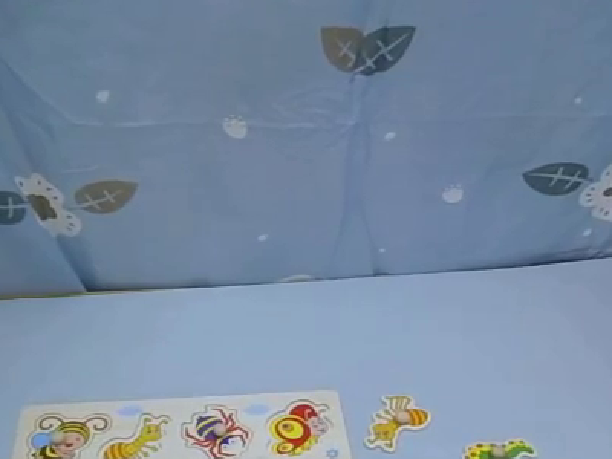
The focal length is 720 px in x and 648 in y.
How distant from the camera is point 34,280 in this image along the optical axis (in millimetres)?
761

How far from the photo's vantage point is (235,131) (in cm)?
66.7

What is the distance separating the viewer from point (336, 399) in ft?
2.219

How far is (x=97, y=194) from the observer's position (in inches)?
27.56

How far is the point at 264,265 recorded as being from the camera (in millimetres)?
799

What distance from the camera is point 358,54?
0.638m

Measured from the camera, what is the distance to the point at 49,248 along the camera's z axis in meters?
0.734
